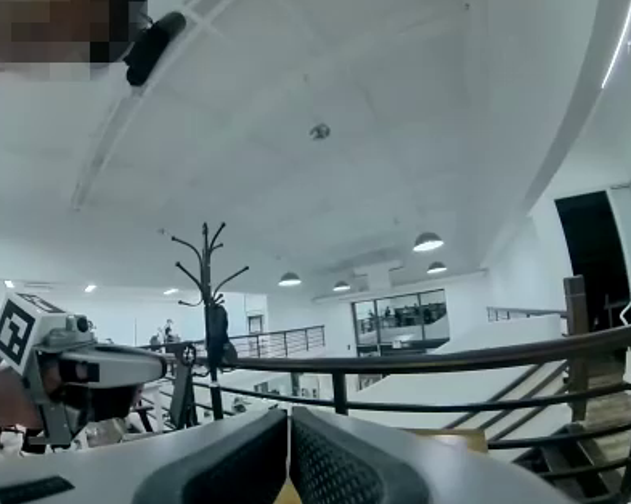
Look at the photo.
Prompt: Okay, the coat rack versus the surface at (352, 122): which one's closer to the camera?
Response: the coat rack

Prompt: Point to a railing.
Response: (496, 360)

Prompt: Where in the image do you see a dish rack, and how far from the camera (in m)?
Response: can't see any dish rack

